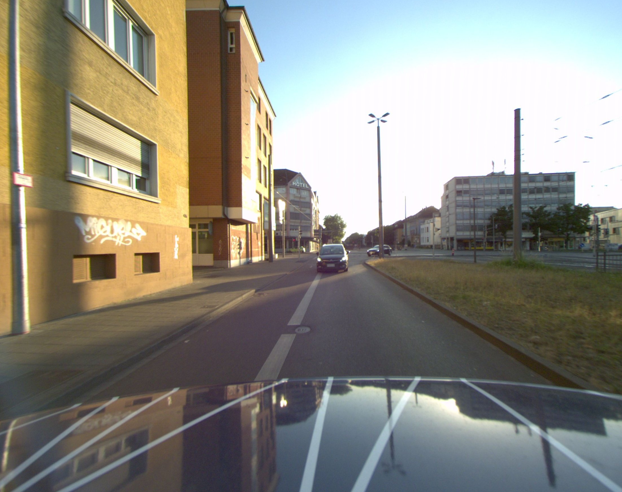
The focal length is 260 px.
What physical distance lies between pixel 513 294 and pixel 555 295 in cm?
112

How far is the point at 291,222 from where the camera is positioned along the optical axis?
6244cm

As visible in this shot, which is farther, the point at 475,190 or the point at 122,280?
the point at 475,190

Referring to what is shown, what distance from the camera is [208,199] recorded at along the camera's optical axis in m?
16.7

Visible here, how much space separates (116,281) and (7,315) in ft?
7.09

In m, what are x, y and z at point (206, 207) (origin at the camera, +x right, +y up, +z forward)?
(-6.43, 2.40, 16.78)

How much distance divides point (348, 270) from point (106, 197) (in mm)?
12320

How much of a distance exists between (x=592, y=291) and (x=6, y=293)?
13.6 meters

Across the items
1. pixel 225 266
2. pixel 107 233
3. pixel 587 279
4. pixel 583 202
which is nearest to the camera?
pixel 107 233

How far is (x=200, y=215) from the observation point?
16818mm

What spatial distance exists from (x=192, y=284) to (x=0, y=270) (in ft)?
20.4

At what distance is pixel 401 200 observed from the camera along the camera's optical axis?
80.3 ft

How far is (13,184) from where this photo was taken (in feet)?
14.9

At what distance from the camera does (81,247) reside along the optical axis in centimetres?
598

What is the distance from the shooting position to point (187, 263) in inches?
391

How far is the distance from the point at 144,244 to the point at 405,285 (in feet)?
28.2

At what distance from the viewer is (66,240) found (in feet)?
18.6

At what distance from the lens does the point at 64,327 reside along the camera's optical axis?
544 cm

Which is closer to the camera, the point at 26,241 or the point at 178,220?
the point at 26,241

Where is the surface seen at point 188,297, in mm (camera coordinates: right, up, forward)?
(-3749, -1605, 8322)

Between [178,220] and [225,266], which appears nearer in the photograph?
[178,220]

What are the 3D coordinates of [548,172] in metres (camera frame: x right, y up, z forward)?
(60.84, 18.64, 61.04)

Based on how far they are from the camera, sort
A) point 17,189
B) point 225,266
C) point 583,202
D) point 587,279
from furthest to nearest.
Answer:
point 583,202, point 225,266, point 587,279, point 17,189
